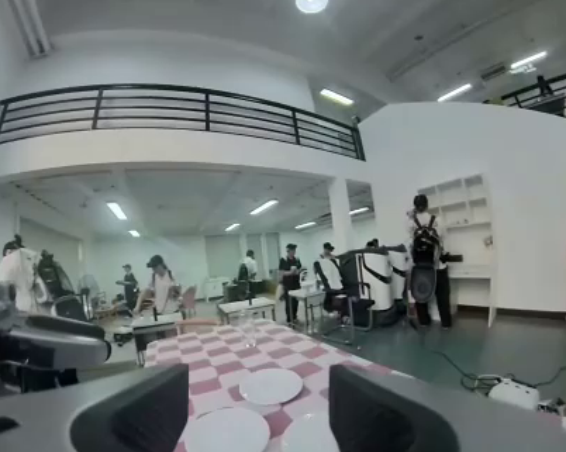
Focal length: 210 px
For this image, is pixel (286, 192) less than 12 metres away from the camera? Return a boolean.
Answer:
True
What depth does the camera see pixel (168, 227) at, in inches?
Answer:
Approximately 200.5 inches.
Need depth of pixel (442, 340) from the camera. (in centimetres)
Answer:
Approximately 188.9 centimetres.
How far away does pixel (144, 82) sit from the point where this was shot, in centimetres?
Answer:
Approximately 253.8 centimetres.
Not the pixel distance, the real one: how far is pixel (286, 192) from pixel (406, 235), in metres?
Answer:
Approximately 2.618 metres.
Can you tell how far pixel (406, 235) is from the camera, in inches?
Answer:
Approximately 137.2 inches.
